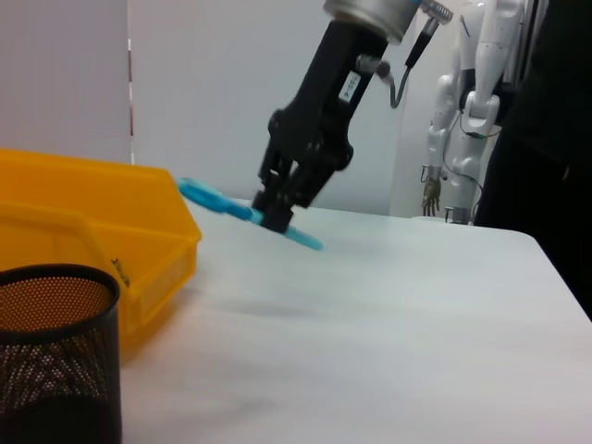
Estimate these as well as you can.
Question: Give the depth of pixel [128, 262] relative to the camera. Use inches. Answer in a sentence.
Answer: Relative to the camera, pixel [128, 262] sits at a depth of 21.4 inches.

Question: What is the distance between the camera and pixel [437, 73] (inches)? Tell me briefly.
Answer: The camera is separated from pixel [437, 73] by 97.0 inches.

Question: Pick the farther one: pixel [172, 300] or pixel [238, 142]. Answer in a sentence.
Answer: Of pixel [172, 300] and pixel [238, 142], the one sitting further away is pixel [238, 142].

Question: How far away does pixel [116, 117] sit from the point where this was shot (inches)? Tell me briefly.
Answer: In camera coordinates, pixel [116, 117] has a depth of 32.4 inches.

Question: What's the depth to pixel [357, 368] (inches)? Tell me briefly.
Answer: The image puts pixel [357, 368] at a depth of 17.8 inches.

